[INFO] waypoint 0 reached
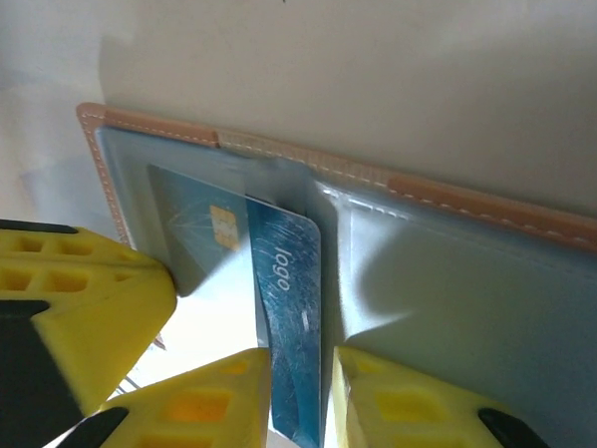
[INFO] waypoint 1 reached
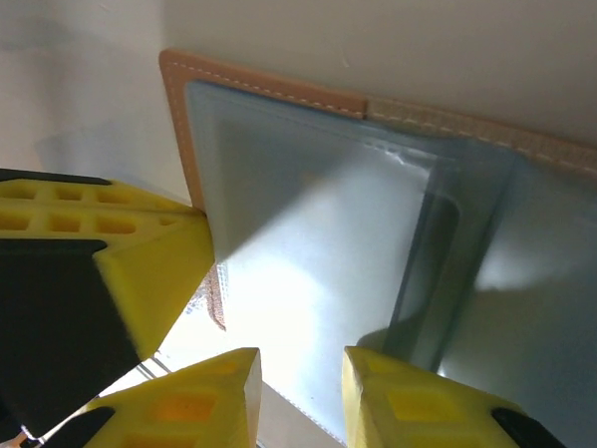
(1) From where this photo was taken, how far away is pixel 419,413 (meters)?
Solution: 0.072
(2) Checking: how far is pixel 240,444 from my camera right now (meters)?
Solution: 0.067
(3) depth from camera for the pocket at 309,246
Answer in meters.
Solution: 0.095
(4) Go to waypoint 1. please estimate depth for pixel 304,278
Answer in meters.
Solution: 0.102
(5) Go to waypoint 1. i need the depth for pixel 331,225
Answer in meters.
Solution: 0.087
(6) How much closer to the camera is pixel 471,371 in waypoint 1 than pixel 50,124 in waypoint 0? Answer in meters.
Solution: 0.069
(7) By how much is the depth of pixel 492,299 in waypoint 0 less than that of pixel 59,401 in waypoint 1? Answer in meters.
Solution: 0.031
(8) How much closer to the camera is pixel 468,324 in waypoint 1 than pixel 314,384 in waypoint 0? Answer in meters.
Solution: 0.024
